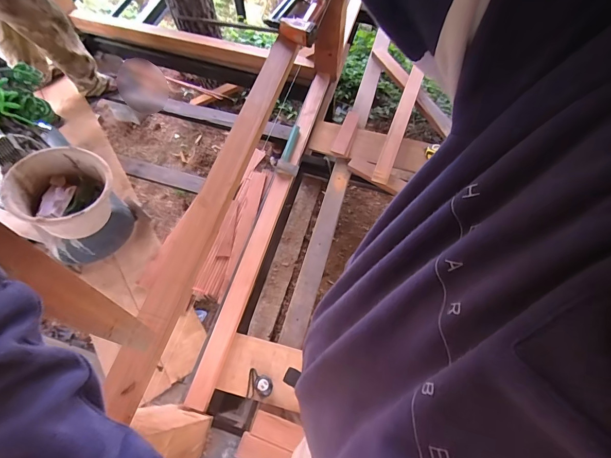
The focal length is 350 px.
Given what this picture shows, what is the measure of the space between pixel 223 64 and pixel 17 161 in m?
1.45

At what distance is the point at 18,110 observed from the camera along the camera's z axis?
1.25 meters

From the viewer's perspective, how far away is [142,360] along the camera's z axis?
694 millimetres

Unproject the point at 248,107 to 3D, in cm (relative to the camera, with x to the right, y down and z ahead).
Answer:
(-17.5, -37.7, 107.4)

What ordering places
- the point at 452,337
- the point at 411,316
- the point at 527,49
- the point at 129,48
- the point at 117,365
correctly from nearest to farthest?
the point at 527,49, the point at 452,337, the point at 411,316, the point at 117,365, the point at 129,48

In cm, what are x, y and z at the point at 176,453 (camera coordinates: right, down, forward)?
(-32.5, 56.4, 93.5)

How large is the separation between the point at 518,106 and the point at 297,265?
2.22 m

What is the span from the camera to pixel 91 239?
4.360 ft

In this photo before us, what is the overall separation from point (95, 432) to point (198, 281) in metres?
1.34

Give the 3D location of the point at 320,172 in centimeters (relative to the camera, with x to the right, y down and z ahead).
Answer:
(8.1, -30.0, 181.3)

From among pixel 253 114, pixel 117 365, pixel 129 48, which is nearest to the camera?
pixel 117 365

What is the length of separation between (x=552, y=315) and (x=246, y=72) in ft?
7.70

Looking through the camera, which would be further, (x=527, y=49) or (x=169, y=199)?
(x=169, y=199)

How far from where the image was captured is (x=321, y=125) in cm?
174.6

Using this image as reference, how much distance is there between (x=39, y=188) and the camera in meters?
1.14

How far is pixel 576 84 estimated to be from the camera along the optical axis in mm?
148

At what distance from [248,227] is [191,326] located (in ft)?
1.50

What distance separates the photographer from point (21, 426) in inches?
6.40

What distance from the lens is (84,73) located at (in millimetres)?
1897

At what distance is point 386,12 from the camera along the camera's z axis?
0.17 m

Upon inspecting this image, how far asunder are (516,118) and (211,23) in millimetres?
2830

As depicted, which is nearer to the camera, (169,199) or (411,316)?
(411,316)

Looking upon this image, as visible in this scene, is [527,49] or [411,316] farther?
[411,316]
